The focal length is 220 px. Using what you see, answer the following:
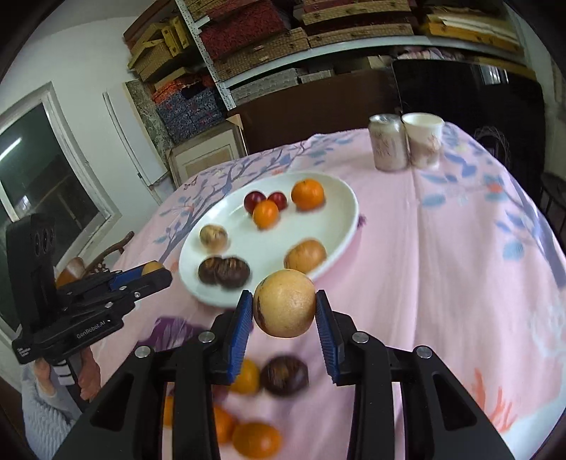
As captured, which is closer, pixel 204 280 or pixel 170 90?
pixel 204 280

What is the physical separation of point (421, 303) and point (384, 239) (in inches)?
3.64

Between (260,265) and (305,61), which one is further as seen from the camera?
(305,61)

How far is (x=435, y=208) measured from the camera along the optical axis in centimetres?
23.0

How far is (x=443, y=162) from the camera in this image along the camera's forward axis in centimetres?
28.7

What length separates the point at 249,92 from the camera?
3.360ft

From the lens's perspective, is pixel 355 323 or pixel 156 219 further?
pixel 156 219

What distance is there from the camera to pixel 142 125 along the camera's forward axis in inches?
45.30

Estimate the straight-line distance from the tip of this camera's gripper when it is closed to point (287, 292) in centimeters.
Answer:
2.0

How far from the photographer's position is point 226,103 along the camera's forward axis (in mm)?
1069

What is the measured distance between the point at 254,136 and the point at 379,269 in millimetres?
1147

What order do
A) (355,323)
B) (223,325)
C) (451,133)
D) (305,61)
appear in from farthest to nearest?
(305,61), (451,133), (355,323), (223,325)

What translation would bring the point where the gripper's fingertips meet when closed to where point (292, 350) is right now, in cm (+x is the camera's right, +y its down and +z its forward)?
(0.7, 6.2, 5.3)

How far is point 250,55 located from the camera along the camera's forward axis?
81.4 cm

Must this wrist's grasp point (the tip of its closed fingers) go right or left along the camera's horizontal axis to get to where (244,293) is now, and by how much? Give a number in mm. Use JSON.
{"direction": "left", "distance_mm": 23}

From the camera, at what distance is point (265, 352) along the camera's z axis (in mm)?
188

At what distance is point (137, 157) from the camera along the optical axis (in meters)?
1.169

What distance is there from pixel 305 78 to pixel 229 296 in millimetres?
1149

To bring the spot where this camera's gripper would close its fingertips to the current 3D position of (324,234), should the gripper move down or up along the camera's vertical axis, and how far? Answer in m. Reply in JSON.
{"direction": "up", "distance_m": 0.046}

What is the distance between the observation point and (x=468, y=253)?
165 millimetres

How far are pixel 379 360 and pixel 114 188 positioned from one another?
1.544 m

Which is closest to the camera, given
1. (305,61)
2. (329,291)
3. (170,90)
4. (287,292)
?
(287,292)

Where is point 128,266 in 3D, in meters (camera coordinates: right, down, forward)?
(-0.349, 0.056, 0.395)

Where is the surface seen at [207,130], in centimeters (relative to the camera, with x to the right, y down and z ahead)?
(-47.4, -68.2, 115.9)

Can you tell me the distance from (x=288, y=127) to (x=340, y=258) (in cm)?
102.7

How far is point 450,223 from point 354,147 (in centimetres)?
30.1

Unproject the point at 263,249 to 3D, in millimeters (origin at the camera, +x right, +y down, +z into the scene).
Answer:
(-28, 11, 290)
